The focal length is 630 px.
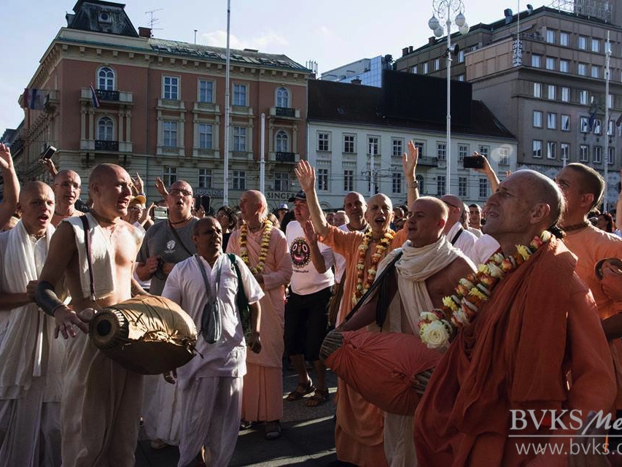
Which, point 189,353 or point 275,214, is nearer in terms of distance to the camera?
point 189,353

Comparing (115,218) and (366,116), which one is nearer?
(115,218)

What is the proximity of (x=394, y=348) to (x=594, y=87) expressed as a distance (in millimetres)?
67536

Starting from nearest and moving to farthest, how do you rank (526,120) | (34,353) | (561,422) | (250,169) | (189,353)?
1. (561,422)
2. (189,353)
3. (34,353)
4. (250,169)
5. (526,120)

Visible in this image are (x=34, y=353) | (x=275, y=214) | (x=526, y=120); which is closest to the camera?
(x=34, y=353)

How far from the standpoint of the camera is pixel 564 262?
9.08 ft

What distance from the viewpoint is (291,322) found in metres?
7.94

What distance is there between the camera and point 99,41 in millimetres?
44280

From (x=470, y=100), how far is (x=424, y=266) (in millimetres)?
54685

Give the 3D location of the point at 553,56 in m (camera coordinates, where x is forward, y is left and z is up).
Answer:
(60.44, -23.48, 17.15)

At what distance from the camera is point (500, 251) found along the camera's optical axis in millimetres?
3316

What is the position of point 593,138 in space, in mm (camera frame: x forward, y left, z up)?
(62219, -28208, 9512)

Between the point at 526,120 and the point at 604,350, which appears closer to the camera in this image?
the point at 604,350

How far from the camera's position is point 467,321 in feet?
10.7

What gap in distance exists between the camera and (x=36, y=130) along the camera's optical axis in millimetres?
55849

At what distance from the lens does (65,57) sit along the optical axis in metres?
43.4

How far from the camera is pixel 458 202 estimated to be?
6762 mm

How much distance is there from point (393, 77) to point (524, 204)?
51.3m

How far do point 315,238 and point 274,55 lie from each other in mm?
48103

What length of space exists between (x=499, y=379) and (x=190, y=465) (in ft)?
9.83

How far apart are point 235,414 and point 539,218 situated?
308cm

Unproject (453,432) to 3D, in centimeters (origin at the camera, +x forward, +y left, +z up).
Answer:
(289, -66, -92)

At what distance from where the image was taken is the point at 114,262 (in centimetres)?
444
